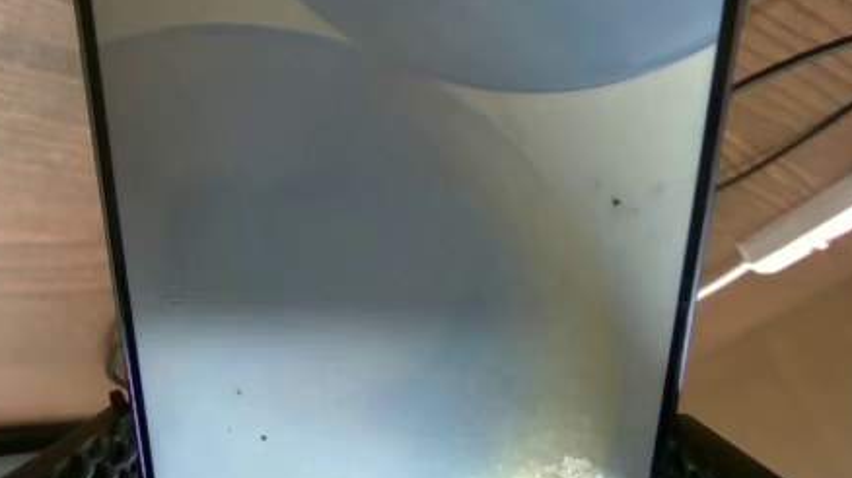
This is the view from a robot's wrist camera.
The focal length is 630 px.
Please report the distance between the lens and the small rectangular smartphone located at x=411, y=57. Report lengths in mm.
71mm
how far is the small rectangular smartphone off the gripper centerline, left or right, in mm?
Right: 1mm
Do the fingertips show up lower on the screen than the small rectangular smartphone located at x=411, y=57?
Yes
